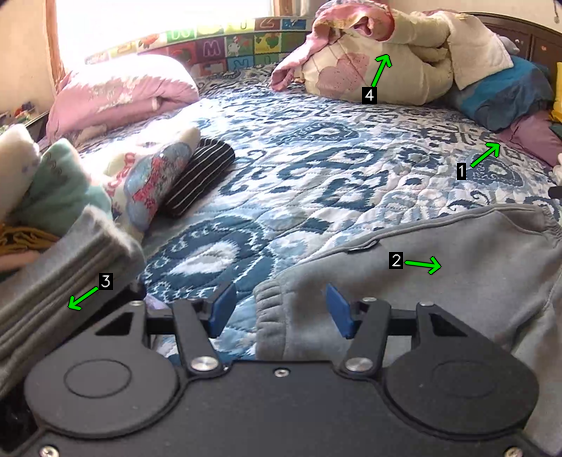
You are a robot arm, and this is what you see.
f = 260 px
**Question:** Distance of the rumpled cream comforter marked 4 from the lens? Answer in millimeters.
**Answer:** 673

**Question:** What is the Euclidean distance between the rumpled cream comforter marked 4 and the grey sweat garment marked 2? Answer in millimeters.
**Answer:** 756

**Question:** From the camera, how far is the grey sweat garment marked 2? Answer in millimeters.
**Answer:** 241

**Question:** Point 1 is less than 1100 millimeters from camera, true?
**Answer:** yes

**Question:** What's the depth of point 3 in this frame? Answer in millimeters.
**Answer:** 129

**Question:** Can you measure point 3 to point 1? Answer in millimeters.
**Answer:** 947

